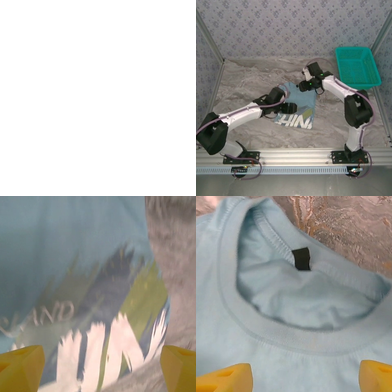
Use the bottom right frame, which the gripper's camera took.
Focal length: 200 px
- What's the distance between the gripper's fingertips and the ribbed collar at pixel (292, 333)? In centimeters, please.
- The gap is 7.1 cm.
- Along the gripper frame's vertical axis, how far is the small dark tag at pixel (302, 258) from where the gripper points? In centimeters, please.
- Looks like 2.9 cm up.
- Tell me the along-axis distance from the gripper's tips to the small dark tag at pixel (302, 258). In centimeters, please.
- 9.2 cm in the pointing direction.
